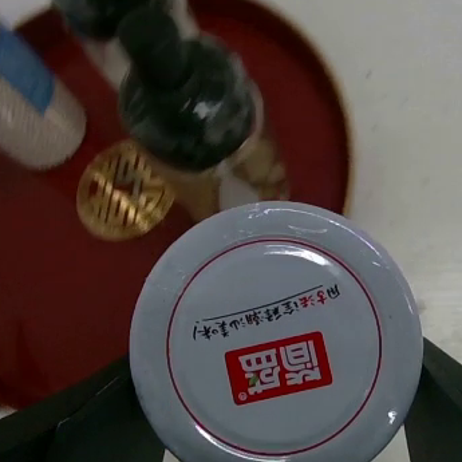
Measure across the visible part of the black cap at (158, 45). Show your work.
Physical span ≈ 2.2 cm
Endpoints: (132, 61), (180, 34)
Span in pixels = √((180 - 132)² + (61 - 34)²) = 55 px
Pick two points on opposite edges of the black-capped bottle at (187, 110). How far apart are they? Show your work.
Physical span ≈ 6.2 cm
Endpoints: (128, 130), (257, 88)
Span in pixels = √((257 - 128)² + (130 - 88)²) = 136 px
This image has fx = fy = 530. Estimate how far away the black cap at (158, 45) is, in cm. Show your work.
Distance = focal length × physical span / span in pixels = 530 × 2.2 / 55 = 21.2 cm
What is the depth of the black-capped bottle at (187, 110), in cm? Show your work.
Distance = focal length × physical span / span in pixels = 530 × 6.2 / 136 = 24.2 cm
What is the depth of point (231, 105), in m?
0.231
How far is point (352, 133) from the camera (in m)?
0.343
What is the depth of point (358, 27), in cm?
36.7
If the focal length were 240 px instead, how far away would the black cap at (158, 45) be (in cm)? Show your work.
Distance = focal length × physical span / span in pixels = 240 × 2.2 / 55 = 9.6 cm
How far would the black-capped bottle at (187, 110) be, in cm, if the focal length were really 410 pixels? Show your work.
Distance = focal length × physical span / span in pixels = 410 × 6.2 / 136 = 18.7 cm
